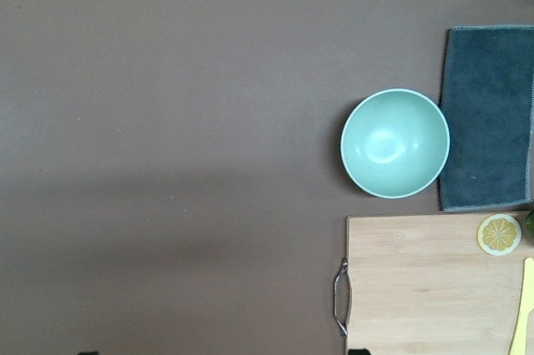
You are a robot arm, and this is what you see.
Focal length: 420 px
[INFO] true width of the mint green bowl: 13 centimetres
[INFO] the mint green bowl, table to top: 4 centimetres
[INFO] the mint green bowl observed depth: 55 centimetres
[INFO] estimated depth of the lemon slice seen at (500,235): 56 centimetres
